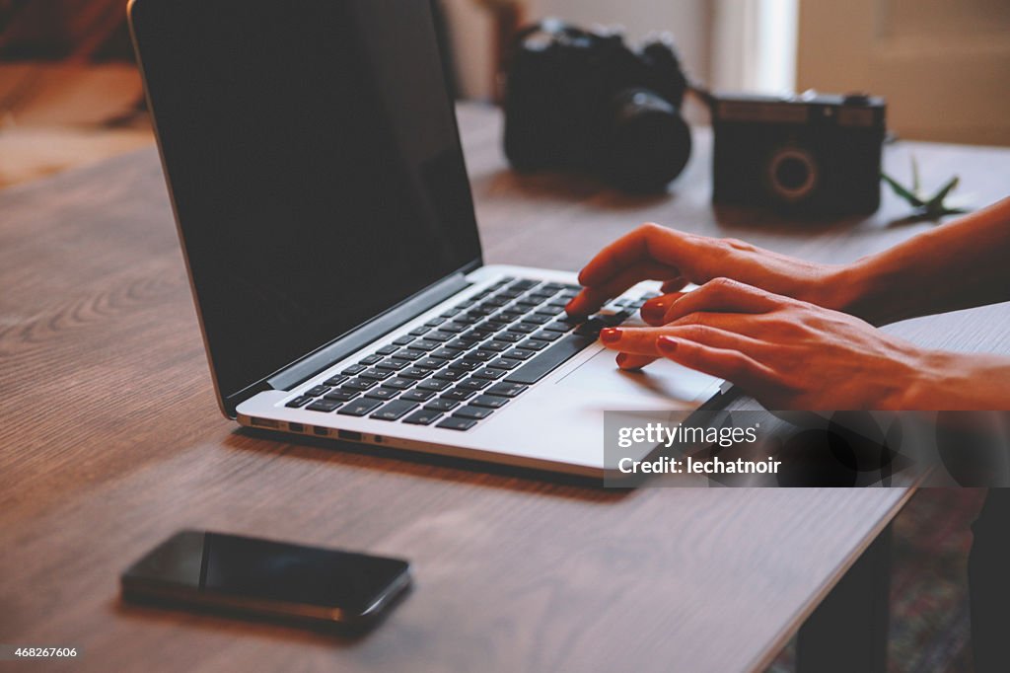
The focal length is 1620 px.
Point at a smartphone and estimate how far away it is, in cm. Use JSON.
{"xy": [267, 579], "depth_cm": 69.1}
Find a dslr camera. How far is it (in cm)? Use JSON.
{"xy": [595, 107], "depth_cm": 120.8}
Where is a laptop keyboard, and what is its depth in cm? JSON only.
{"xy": [466, 356], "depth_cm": 85.1}
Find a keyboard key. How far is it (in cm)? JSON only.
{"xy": [548, 360], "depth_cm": 84.4}
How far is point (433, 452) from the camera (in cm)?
77.4
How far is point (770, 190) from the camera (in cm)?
111.9
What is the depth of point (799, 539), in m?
0.714
